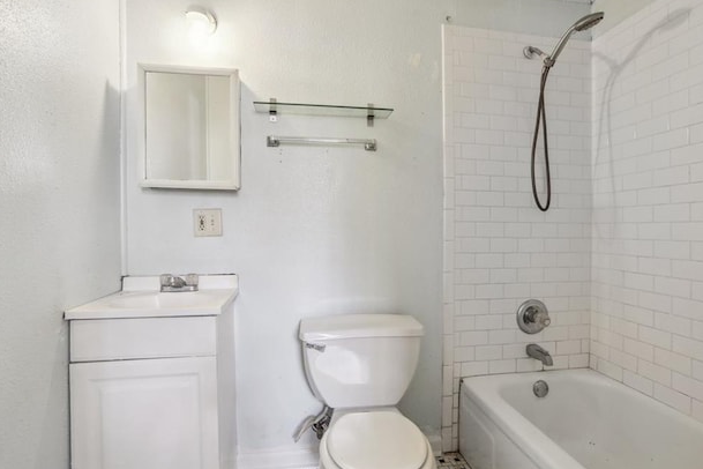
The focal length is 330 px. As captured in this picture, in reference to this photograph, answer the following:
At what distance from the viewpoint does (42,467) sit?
93 centimetres

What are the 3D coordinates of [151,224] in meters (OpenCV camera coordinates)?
(-0.86, -0.04, 1.43)

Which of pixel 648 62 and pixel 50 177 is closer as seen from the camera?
pixel 50 177

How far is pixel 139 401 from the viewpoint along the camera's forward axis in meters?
1.05

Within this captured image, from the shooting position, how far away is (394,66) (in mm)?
1533

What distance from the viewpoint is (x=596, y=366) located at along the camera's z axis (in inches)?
64.2

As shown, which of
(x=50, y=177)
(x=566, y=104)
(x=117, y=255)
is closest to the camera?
(x=50, y=177)

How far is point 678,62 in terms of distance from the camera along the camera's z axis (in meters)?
1.27

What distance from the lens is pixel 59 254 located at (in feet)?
3.40

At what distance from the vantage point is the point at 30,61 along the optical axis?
93 centimetres

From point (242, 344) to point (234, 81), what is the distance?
3.72 ft

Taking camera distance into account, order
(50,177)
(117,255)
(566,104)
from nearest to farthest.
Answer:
1. (50,177)
2. (117,255)
3. (566,104)

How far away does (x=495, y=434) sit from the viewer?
4.15 feet

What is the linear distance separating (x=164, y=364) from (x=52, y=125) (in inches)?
32.0

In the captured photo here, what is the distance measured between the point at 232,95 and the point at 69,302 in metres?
0.96

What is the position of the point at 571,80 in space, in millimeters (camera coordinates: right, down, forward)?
(1109, -774, 1638)

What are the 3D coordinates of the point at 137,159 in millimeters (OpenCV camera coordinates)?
(-885, -309, 1373)

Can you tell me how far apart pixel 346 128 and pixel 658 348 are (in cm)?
162

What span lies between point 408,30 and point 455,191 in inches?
30.9

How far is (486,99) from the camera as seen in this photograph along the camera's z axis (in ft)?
5.17

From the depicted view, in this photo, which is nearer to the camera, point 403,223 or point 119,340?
point 119,340

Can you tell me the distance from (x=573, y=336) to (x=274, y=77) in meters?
1.92

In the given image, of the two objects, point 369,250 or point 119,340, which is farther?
point 369,250
